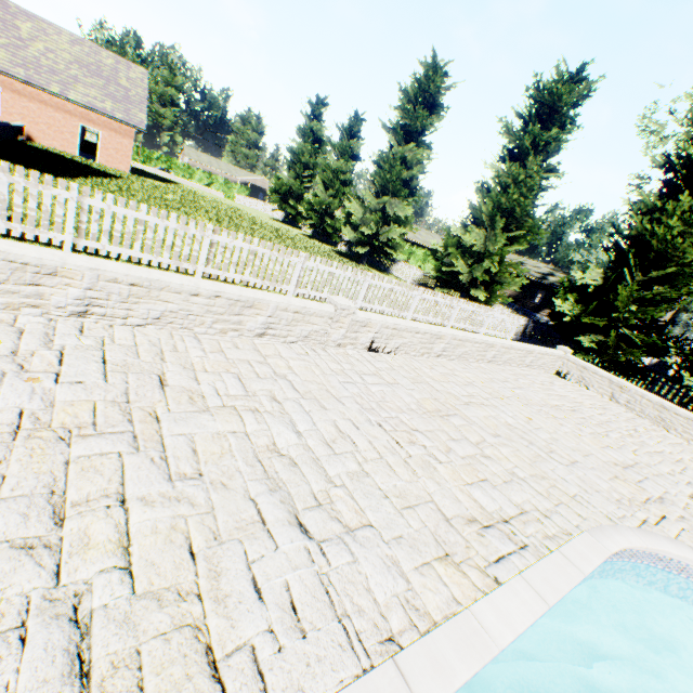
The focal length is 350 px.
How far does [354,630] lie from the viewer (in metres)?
2.28

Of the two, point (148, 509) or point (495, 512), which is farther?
point (495, 512)

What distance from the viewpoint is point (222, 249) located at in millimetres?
8344

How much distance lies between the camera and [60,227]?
21.8 feet

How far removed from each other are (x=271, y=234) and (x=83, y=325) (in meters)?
19.9

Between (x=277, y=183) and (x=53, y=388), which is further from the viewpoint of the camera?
(x=277, y=183)

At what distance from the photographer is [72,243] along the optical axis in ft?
22.2

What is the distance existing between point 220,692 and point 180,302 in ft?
14.7

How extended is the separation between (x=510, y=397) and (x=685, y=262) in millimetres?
10388

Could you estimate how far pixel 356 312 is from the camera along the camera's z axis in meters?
7.05

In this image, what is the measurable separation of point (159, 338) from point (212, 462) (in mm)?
2537

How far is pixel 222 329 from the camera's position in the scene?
5.63 meters

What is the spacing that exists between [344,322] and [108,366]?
4019mm

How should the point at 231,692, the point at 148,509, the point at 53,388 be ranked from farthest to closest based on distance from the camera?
the point at 53,388 > the point at 148,509 > the point at 231,692

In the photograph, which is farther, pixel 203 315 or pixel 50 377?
pixel 203 315

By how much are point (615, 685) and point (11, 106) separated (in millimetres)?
36558

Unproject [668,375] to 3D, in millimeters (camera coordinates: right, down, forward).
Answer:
(34515, 3074, 37125)

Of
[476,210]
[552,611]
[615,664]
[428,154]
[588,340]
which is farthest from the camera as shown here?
[428,154]

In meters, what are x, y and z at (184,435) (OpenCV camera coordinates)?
(-1.56, 0.86, 3.34)

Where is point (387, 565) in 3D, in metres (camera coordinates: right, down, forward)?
(0.33, 1.78, 2.81)

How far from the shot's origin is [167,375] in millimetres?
4145

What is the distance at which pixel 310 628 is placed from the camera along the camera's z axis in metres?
2.19

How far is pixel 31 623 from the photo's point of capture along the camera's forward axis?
69.3 inches
